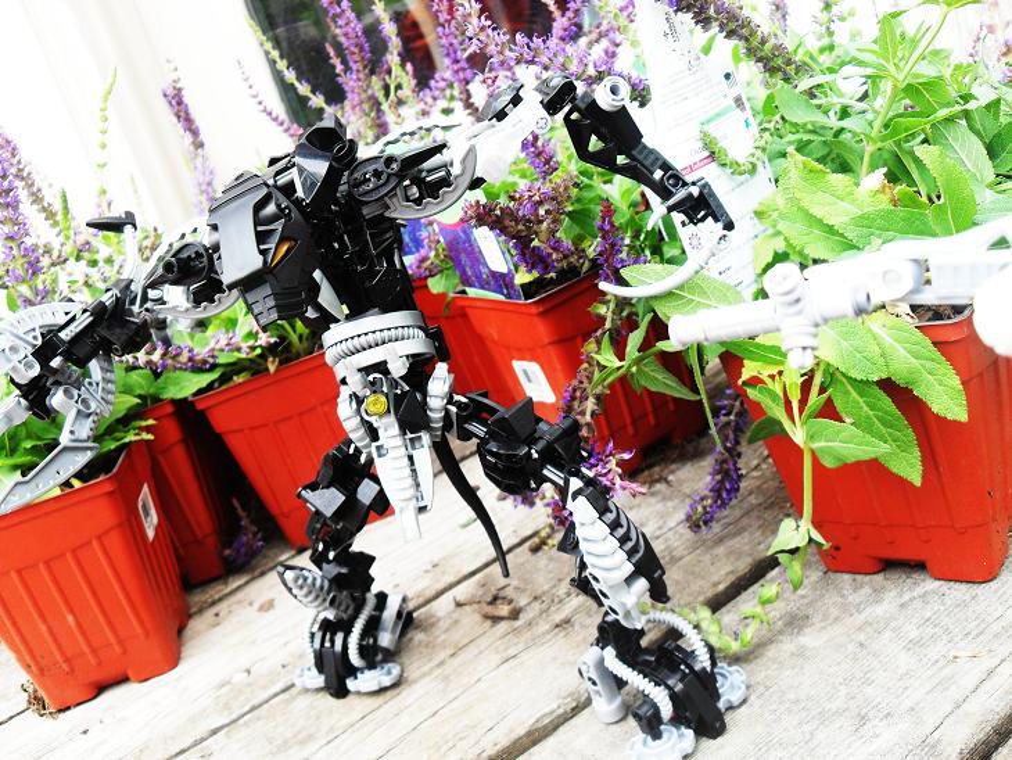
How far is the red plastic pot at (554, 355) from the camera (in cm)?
64.7
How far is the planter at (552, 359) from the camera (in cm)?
64.7
